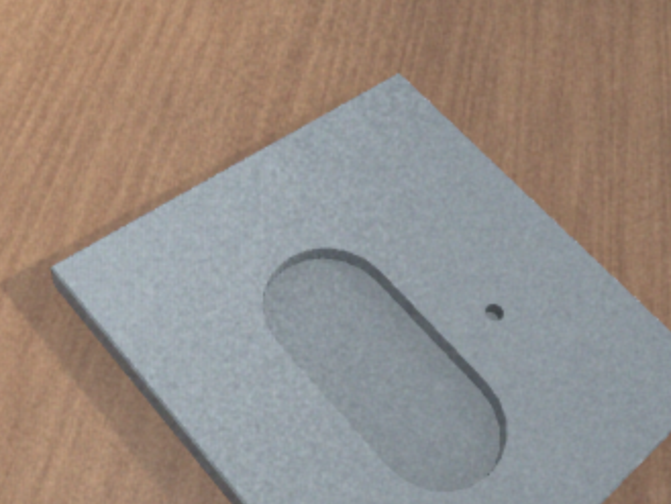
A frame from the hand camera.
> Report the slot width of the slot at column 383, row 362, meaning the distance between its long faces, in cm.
3.0
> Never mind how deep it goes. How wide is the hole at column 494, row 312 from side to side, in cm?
0.5
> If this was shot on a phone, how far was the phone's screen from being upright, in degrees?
56
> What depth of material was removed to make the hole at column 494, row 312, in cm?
0.4
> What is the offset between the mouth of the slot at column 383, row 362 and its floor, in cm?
0.5
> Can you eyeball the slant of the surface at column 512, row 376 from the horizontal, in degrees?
0
